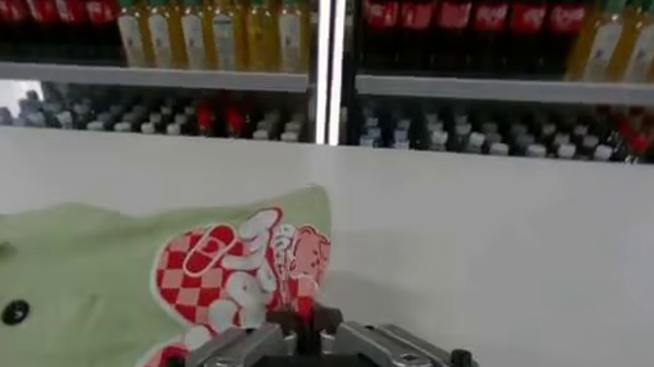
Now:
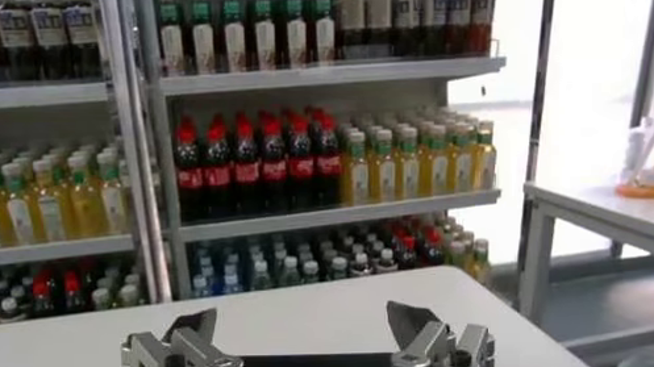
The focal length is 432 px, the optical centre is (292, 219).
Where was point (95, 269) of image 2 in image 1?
[253, 111]
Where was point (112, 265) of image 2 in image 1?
[272, 110]
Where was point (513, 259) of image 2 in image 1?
out of view
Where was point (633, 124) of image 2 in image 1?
out of view
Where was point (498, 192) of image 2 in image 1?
out of view
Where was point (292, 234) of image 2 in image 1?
[481, 108]
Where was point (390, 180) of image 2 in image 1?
[648, 53]
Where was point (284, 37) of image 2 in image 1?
out of view
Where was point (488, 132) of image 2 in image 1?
out of view
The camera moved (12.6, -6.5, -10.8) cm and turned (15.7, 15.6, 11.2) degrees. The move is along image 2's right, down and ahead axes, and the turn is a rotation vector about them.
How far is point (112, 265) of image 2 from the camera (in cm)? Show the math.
Match in image 1: (272, 110)
Lens distortion: small
Corrected for the turn = (272, 110) rotated by (-15.7, -15.6, -11.2) degrees = (142, 246)
Disparity in x = 142 - 112 = 30 px
Pixels from centre = 142 - 292 = -150 px
Depth = (focal length · move right - pixels from centre · move ahead) / disparity = (432 · 12.6 - (-150) · (-10.8)) / 30 = (5443.2 - 1620) / 30 = 3823.2 / 30 = 127.4 cm
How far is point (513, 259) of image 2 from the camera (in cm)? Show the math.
Match in image 1: out of view, so can't triangulate
Depth ≈ 194.7 cm
